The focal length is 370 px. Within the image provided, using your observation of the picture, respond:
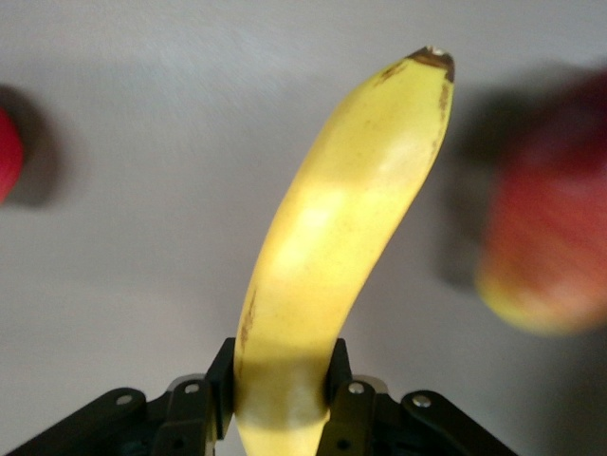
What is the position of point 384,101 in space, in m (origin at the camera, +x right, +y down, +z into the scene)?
(0.023, -0.039, 0.108)

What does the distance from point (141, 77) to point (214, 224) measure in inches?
3.68

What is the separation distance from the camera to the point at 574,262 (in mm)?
146

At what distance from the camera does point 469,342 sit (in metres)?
0.226

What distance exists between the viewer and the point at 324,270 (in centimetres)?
11.4

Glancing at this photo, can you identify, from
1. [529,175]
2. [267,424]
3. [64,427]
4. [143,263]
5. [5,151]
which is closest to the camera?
[64,427]

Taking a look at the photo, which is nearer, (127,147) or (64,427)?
(64,427)

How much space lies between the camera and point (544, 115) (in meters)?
0.152

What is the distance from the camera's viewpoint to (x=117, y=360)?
28.8 centimetres

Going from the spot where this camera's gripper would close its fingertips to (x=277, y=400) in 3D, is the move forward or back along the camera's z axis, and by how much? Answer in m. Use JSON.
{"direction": "back", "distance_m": 0.038}

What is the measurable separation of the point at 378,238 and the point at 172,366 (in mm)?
229

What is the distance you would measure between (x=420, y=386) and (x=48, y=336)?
11.31 inches

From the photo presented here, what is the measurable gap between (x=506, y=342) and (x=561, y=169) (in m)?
0.125

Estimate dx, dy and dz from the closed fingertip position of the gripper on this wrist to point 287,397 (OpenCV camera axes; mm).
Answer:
(4, -5, -38)

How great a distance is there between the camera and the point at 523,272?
6.32 inches

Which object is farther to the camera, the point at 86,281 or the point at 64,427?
the point at 86,281

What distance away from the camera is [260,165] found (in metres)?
0.212

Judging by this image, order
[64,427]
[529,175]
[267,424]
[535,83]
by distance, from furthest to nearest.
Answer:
[535,83] → [529,175] → [267,424] → [64,427]

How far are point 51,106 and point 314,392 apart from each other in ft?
0.746

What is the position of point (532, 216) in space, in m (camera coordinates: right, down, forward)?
(0.093, -0.007, 0.151)

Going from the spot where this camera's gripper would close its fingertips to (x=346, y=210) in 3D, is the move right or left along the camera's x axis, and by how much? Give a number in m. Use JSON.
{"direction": "right", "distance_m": 0.022}

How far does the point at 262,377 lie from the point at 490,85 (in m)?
0.168

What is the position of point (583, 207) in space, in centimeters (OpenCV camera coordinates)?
(10.4, -0.9, 13.7)

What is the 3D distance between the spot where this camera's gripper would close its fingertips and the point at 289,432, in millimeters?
36

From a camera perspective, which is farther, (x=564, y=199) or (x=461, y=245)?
(x=461, y=245)

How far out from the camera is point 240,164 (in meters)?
0.215

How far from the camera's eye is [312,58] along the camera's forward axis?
18.8 cm
